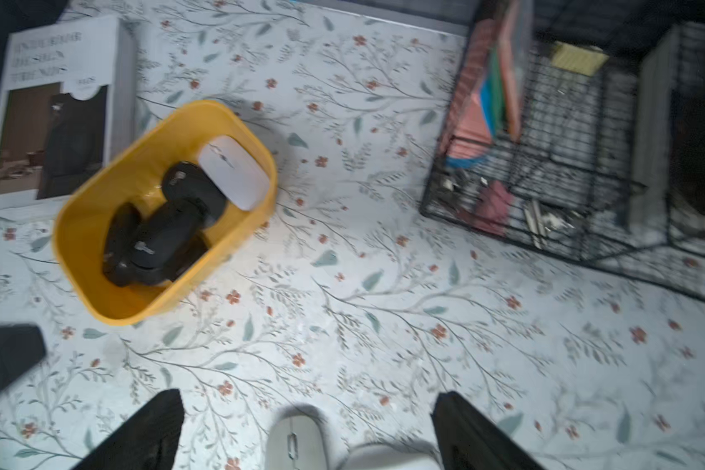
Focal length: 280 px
In the gripper's forward direction, the gap from the tips to the flat white mouse @ [235, 171] measures 30 centimeters.
Between the grey mouse @ [294, 454] and the yellow storage box @ [74, 256], the closer to the fingers is the grey mouse.
The horizontal offset in the image from the tool tip to the flat white mouse @ [235, 171] is 10 centimeters left.
